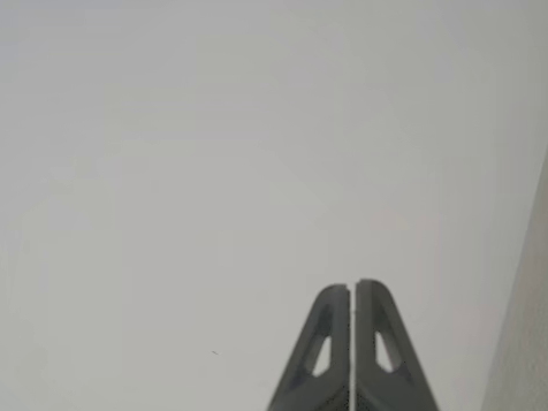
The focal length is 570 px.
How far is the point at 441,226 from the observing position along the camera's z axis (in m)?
0.63

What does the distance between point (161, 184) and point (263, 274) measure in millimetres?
158

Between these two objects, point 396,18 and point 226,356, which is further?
point 226,356

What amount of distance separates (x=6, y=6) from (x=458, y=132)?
0.46 metres

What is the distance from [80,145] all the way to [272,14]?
0.24 m

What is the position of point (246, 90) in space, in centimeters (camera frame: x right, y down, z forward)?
(-2.6, -11.6, 58.4)

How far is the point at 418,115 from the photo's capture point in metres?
0.58

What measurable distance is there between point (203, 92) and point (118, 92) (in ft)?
0.28

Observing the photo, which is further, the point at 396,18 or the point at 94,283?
the point at 94,283

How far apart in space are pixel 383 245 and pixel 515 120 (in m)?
0.20

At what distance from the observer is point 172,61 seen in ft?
1.89

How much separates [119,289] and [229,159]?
8.74 inches

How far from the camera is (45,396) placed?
0.81 m

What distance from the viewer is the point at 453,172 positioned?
23.68 inches

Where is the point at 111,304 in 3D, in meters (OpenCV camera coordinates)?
(-0.195, 0.121, 0.721)

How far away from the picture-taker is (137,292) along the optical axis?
710 millimetres

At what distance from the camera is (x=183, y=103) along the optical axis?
595mm

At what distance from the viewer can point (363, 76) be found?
1.855 feet

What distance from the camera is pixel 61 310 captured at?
28.76 inches

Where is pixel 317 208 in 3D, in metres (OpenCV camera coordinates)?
(0.049, 0.004, 0.639)
